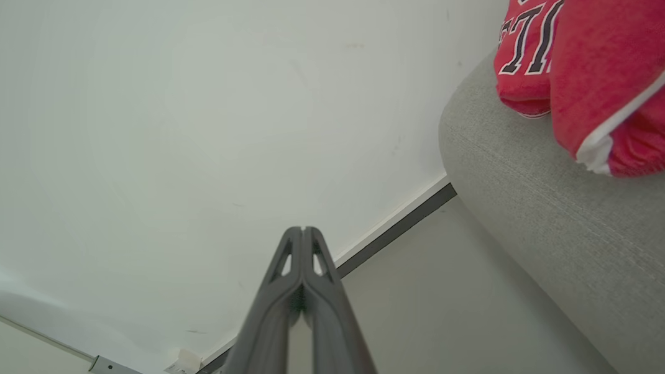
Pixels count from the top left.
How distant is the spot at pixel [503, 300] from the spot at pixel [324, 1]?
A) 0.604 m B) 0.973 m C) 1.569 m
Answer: A)
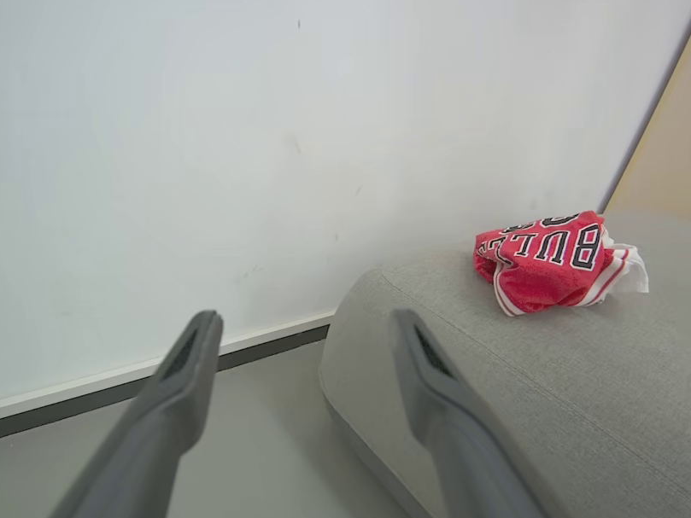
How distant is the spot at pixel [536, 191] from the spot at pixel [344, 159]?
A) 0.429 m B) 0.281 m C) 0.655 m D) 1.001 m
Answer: C)
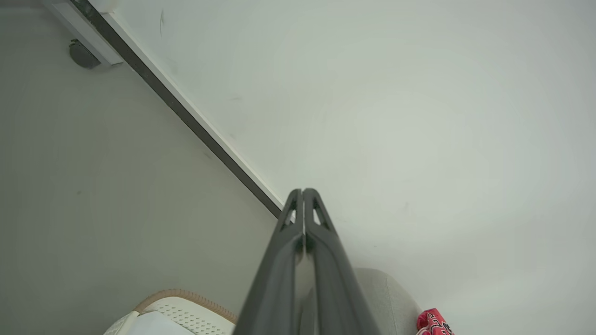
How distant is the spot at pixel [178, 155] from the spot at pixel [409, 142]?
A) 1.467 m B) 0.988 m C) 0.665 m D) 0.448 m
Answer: C)
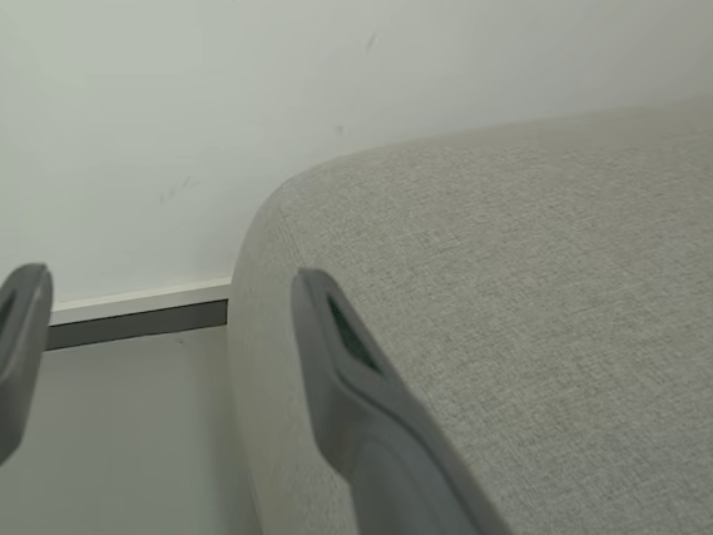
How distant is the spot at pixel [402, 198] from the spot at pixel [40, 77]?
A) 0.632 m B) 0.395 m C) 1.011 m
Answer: B)
